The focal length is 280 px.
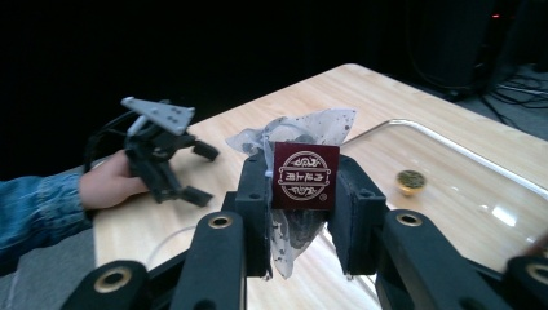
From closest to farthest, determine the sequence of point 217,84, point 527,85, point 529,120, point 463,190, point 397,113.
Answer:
point 463,190
point 397,113
point 217,84
point 529,120
point 527,85

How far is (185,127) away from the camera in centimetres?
35.1

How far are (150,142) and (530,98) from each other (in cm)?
200.8

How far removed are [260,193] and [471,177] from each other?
1.284 feet

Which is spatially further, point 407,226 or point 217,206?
point 217,206

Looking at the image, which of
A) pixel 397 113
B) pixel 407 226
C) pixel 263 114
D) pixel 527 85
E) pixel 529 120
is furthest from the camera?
pixel 527 85

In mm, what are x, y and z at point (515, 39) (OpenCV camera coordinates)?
(1178, -564, 1362)

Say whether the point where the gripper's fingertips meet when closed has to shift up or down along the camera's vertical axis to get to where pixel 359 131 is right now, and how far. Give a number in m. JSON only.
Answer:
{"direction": "up", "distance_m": 0.047}

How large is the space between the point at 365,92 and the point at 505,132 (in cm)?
23.9

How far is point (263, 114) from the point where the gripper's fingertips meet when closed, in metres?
0.453

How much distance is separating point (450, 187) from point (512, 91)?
177.3cm

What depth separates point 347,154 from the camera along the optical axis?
0.433 m

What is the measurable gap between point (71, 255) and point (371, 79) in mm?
1248

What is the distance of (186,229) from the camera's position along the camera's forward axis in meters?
0.366

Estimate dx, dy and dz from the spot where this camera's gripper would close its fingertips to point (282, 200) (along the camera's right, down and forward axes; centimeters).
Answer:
(-0.6, 0.8, -2.1)

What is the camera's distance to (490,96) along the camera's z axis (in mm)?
1622

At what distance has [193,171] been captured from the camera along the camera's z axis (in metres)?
0.454

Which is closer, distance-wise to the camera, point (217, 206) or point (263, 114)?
point (217, 206)

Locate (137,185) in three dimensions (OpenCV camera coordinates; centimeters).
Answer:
(-18.5, 4.2, 38.2)

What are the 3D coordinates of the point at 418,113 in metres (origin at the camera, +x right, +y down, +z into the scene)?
(0.253, -0.073, 0.490)

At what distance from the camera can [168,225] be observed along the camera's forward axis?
1.226 feet

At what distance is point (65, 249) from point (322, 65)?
4.997 ft

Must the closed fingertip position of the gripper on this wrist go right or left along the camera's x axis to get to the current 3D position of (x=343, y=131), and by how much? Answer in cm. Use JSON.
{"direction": "right", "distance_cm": 2.0}

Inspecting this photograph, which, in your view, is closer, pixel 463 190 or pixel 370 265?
pixel 370 265

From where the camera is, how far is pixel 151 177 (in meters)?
0.347

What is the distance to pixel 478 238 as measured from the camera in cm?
30.4

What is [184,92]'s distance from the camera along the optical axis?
1.213m
